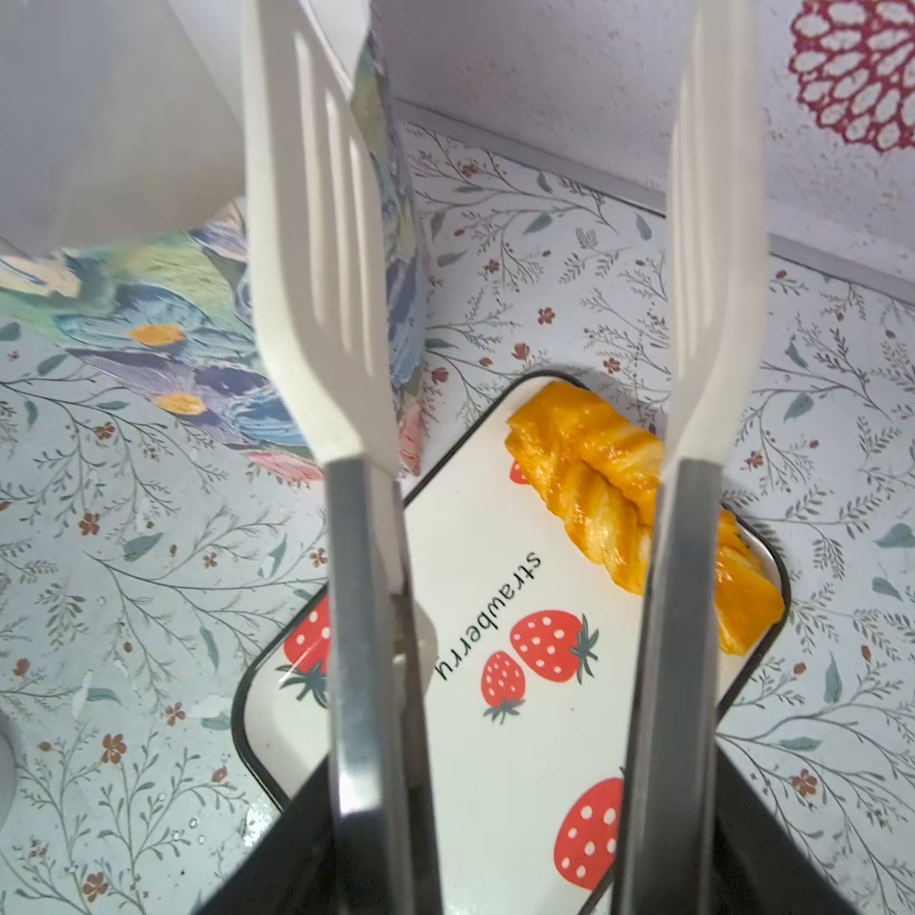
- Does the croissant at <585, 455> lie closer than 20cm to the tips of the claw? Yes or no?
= No.
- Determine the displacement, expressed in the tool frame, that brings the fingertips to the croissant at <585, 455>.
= Right: 4.2cm, down: 8.9cm, forward: 28.2cm.
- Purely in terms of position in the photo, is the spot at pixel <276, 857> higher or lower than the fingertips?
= Lower.
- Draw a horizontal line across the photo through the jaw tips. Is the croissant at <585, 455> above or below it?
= Above.
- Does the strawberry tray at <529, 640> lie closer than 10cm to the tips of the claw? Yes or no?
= No.
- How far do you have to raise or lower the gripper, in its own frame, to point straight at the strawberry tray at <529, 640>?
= Down: 20.1cm.
